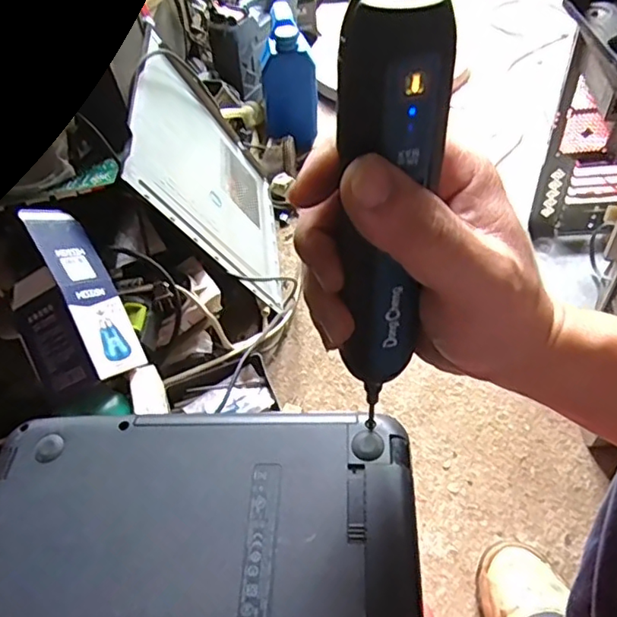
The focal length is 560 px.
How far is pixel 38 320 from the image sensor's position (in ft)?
1.96

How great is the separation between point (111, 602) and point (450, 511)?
58.4 centimetres

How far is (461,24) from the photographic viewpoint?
1304 mm

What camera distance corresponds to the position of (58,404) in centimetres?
62.9

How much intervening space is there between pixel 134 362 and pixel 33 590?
15.20 inches

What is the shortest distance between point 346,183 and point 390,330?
0.273 ft

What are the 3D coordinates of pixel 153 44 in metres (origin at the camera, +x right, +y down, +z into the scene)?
(-0.215, -0.366, 0.778)

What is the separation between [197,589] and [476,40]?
134.0 cm

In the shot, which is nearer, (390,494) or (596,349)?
(596,349)

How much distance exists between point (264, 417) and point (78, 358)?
34.4 centimetres

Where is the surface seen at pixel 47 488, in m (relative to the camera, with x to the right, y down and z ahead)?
(-0.138, 0.096, 0.298)

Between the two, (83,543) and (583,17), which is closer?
(83,543)

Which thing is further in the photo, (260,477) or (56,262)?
(56,262)

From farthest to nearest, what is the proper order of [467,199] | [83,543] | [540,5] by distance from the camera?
1. [540,5]
2. [83,543]
3. [467,199]

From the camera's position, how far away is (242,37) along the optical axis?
1.06m

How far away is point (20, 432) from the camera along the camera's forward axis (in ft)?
1.06

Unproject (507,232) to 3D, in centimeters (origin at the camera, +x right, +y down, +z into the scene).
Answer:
(7.3, -2.8, 20.8)

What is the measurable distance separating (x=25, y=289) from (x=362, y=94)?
53.4cm

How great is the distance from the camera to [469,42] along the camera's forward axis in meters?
1.29

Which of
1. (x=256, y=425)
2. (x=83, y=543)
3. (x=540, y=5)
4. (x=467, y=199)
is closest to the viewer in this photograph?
(x=467, y=199)

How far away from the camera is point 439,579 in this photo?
2.306 ft

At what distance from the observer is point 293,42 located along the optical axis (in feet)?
3.18

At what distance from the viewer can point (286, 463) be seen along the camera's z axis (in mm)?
300
